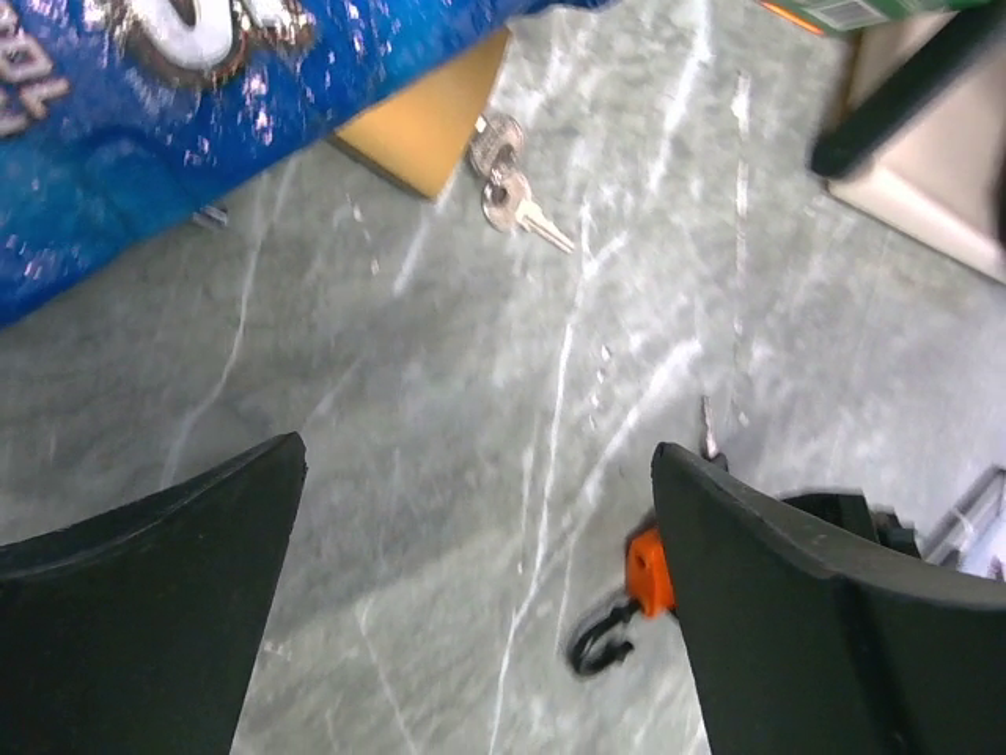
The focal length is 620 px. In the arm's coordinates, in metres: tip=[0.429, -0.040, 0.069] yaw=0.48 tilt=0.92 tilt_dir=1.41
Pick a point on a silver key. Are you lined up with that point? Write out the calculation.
Silver key: at (511, 208)
Spot straight below the gripper: (371, 410)
Error right in the image ~ 0.051 m
Error up in the image ~ 0.064 m
Image right, in the arm's axes = (cos(yaw), sin(yaw)) = (cos(0.48), sin(0.48)) = (0.887, 0.462)
Image up, in the arm's axes = (-sin(yaw), cos(yaw)) = (-0.462, 0.887)
Move = error right * image right + error up * image up = 0.051 * (0.887, 0.462) + 0.064 * (-0.462, 0.887) = (0.016, 0.080) m
Goal = tip + move = (0.429, -0.040) + (0.016, 0.080) = (0.445, 0.040) m
Distance to move = sqrt(0.016**2 + 0.080**2) = 0.082 m
Lined up (within 0.02 m)? 0.082 >= 0.02, so no
